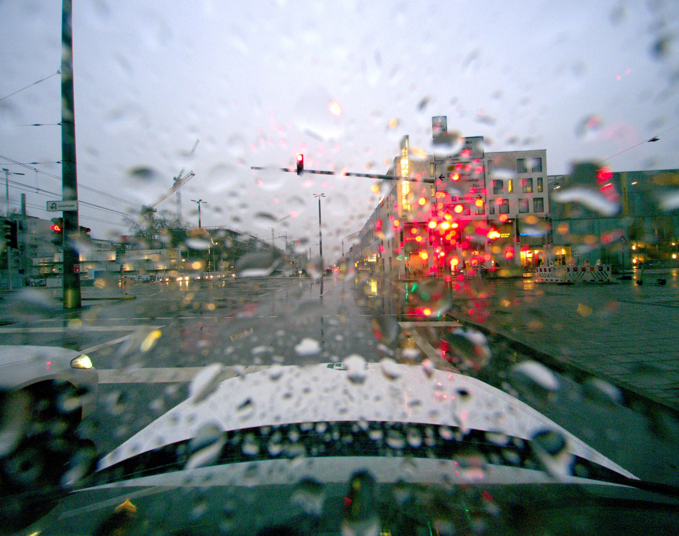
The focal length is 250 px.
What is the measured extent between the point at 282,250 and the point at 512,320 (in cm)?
3568

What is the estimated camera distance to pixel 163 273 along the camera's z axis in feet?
197

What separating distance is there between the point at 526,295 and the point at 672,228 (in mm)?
71036

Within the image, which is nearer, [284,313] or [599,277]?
[284,313]

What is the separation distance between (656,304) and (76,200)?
2013 centimetres

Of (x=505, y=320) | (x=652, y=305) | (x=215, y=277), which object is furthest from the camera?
(x=215, y=277)

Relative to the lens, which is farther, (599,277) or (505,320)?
(599,277)

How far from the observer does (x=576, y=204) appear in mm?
47304

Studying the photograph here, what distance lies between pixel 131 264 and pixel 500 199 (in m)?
83.8

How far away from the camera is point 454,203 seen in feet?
34.4

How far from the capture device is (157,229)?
253ft

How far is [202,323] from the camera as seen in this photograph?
706cm

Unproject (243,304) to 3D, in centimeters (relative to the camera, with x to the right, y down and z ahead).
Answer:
(-420, 155, 1058)

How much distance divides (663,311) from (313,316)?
9.06m

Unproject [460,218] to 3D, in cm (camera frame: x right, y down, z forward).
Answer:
(2024, -835, 4436)

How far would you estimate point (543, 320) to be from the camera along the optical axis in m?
6.22

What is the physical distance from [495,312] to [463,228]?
45011mm

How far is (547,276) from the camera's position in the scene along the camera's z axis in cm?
1645

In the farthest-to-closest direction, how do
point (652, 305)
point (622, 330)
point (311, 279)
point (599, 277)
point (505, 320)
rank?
point (311, 279) → point (599, 277) → point (652, 305) → point (505, 320) → point (622, 330)

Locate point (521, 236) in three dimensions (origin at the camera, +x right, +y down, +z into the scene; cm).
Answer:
(3070, -505, 4408)

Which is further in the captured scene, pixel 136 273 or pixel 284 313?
pixel 136 273

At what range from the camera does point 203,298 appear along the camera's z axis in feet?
42.4

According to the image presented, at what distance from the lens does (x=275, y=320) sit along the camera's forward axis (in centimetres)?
723
